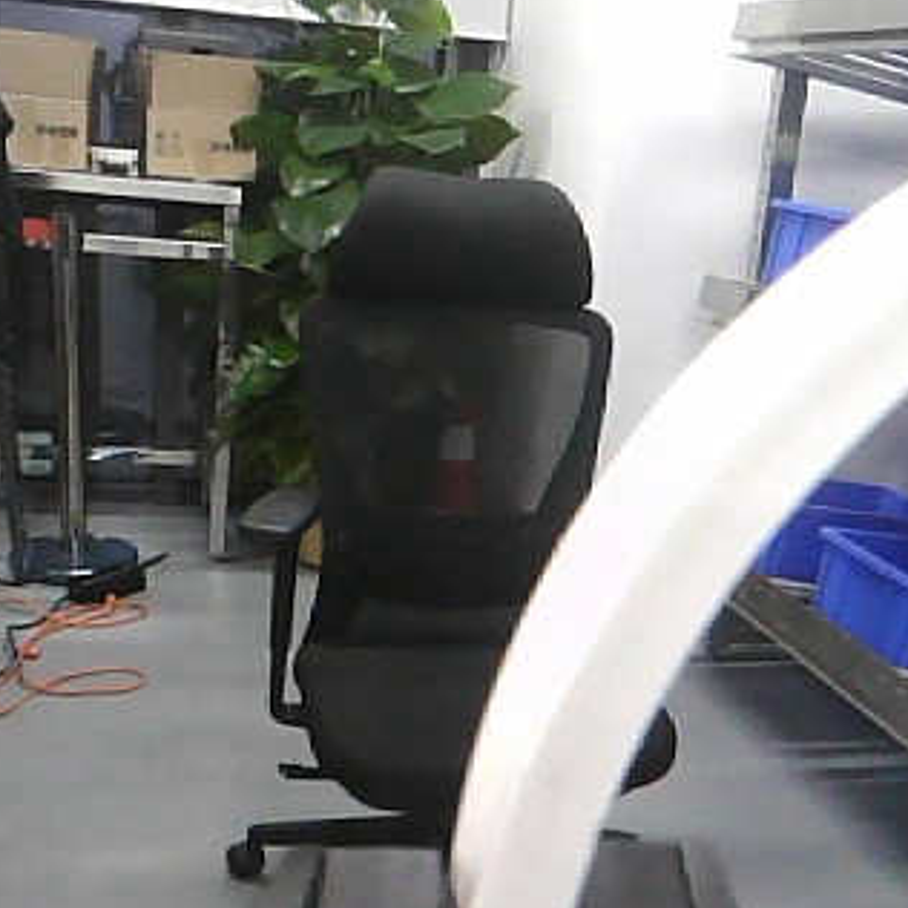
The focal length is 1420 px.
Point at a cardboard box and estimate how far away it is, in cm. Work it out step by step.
Pixel: (202, 96)
Edge pixels: (200, 179), (206, 56)
Apparent size = √((206 − 200)² + (179 − 56)²) = 123 px
True size ≈ 27.1 cm
Distance from the camera = focal length × true size / apparent size = 1420 × 27.1 / 123 = 312.9 cm
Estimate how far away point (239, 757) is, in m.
2.578
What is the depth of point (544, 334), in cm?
215.2
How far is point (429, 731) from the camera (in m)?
1.843
